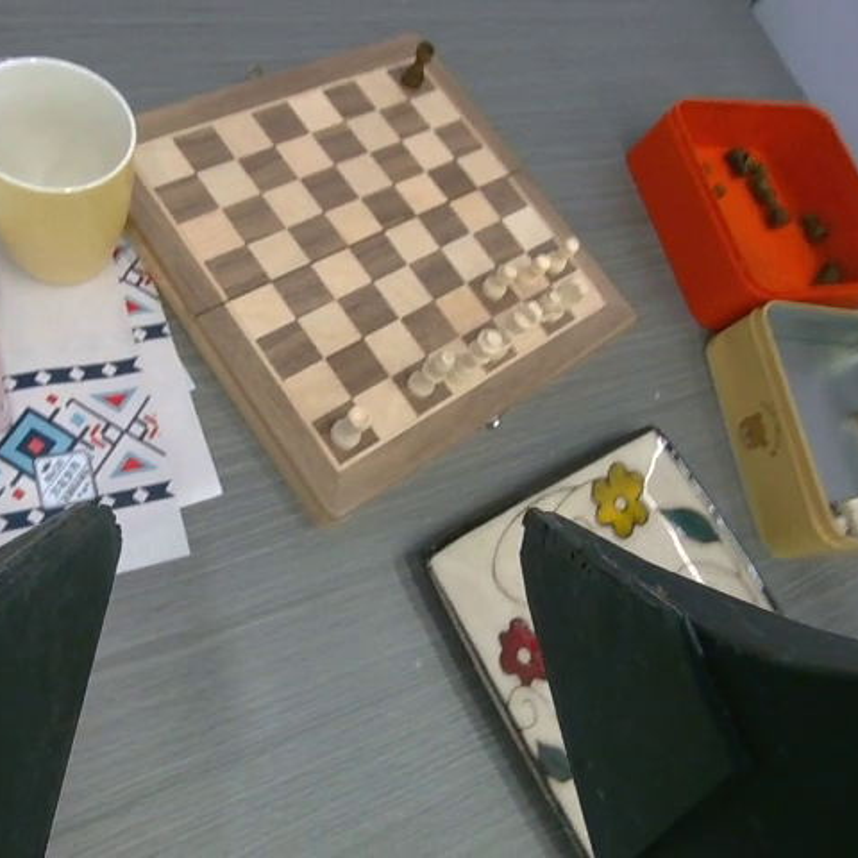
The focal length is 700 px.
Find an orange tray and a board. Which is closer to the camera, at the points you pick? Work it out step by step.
Orange tray: at (733, 263), depth ≈ 52.1 cm
Board: at (328, 210), depth ≈ 46.2 cm
Depths: 46.2 < 52.1
Closer: board
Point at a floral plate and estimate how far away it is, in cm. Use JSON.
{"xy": [639, 496], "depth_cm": 46.8}
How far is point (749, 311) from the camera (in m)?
0.533
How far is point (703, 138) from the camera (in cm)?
62.5
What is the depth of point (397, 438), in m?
0.418
